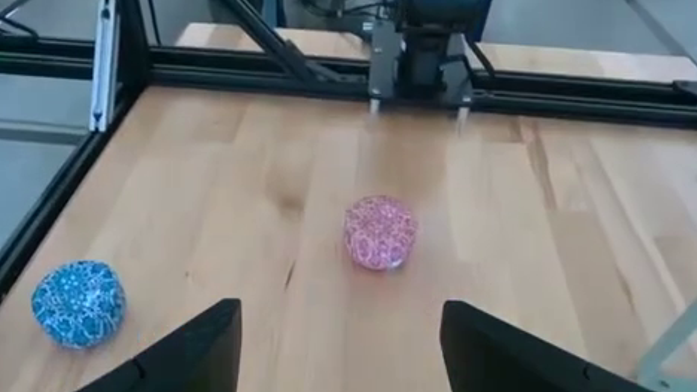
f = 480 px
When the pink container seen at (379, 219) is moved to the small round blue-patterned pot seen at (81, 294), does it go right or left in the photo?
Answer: left
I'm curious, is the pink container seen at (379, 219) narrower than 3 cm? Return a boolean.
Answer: false
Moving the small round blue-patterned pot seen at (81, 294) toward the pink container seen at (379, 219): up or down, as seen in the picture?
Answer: up
